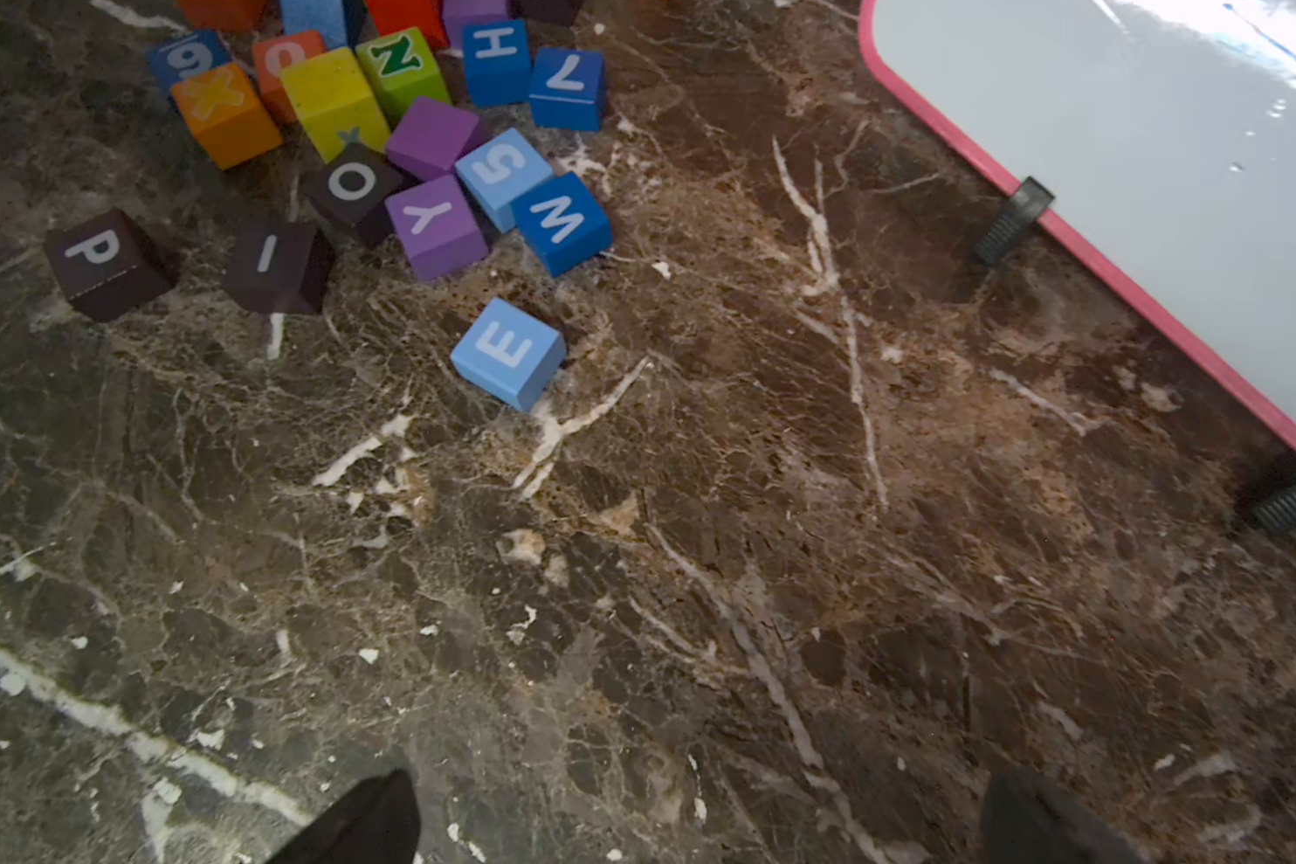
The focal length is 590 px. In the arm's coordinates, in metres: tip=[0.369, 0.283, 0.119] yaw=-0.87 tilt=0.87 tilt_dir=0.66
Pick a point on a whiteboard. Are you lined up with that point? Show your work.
Whiteboard: at (1264, 107)
Spot straight below the gripper: (672, 777)
Error right in the picture ≈ 0.187 m
Error up in the picture ≈ 0.191 m
Picture right, in the arm's axes = (cos(yaw), sin(yaw)) = (cos(-0.87), sin(-0.87)) = (0.645, -0.764)
Picture up, in the arm's axes = (-sin(yaw), cos(yaw)) = (0.764, 0.645)
Move = error right * picture right + error up * picture up = 0.187 * (0.645, -0.764) + 0.191 * (0.764, 0.645) = (0.267, -0.020) m
New position = tip + move = (0.369, 0.283) + (0.267, -0.020) = (0.636, 0.263) m
Length of the move = sqrt(0.267^2 + (-0.020)^2) = 0.268 m
Lined up (within 0.02 m)? 0.268 >= 0.02, so no
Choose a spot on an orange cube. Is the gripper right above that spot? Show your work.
Orange cube: at (217, 100)
Spot straight below the gripper: (672, 777)
Error right in the picture ≈ -0.196 m
Error up in the picture ≈ 0.236 m
Picture right, in the arm's axes = (cos(yaw), sin(yaw)) = (cos(-0.87), sin(-0.87)) = (0.645, -0.764)
Picture up, in the arm's axes = (-sin(yaw), cos(yaw)) = (0.764, 0.645)
Move = error right * picture right + error up * picture up = -0.196 * (0.645, -0.764) + 0.236 * (0.764, 0.645) = (0.054, 0.302) m
New position = tip + move = (0.369, 0.283) + (0.054, 0.302) = (0.423, 0.585) m
Length of the move = sqrt(0.054^2 + 0.302^2) = 0.307 m
Lined up (within 0.02 m)? 0.307 >= 0.02, so no
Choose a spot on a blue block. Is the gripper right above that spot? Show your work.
Blue block: at (507, 355)
Spot straight below the gripper: (672, 777)
Error right in the picture ≈ -0.064 m
Error up in the picture ≈ 0.132 m
Picture right, in the arm's axes = (cos(yaw), sin(yaw)) = (cos(-0.87), sin(-0.87)) = (0.645, -0.764)
Picture up, in the arm's axes = (-sin(yaw), cos(yaw)) = (0.764, 0.645)
Move = error right * picture right + error up * picture up = -0.064 * (0.645, -0.764) + 0.132 * (0.764, 0.645) = (0.060, 0.134) m
New position = tip + move = (0.369, 0.283) + (0.060, 0.134) = (0.429, 0.417) m
Length of the move = sqrt(0.060^2 + 0.134^2) = 0.147 m
Lined up (within 0.02 m)? 0.147 >= 0.02, so no
